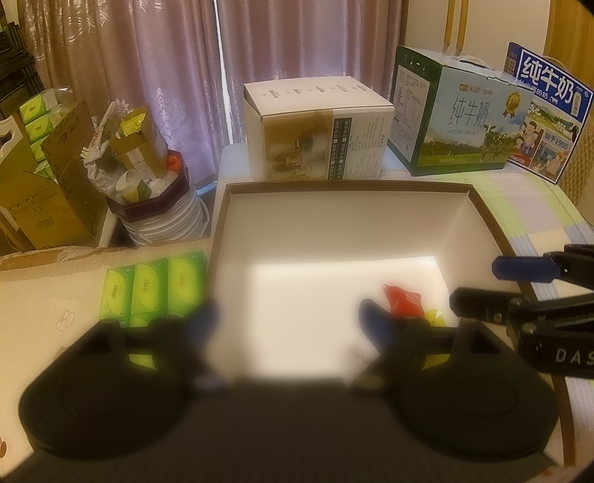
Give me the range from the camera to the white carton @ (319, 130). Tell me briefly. 31 cm, roughly.
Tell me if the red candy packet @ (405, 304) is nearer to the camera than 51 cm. yes
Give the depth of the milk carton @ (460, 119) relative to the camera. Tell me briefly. 34 cm or so.
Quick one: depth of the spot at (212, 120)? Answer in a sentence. It's roughly 119 cm from the lens.
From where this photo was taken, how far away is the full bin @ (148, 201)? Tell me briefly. Depth: 71 cm.
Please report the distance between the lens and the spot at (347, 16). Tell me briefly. Depth: 87 cm.
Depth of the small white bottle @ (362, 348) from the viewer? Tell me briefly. Maybe 23 cm.
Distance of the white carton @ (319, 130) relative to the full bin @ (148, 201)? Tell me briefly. Around 60 cm, point to point.
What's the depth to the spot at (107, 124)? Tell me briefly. Depth: 64 cm.
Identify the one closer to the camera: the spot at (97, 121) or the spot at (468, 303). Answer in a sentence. The spot at (468, 303) is closest.
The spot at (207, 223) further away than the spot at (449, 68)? yes
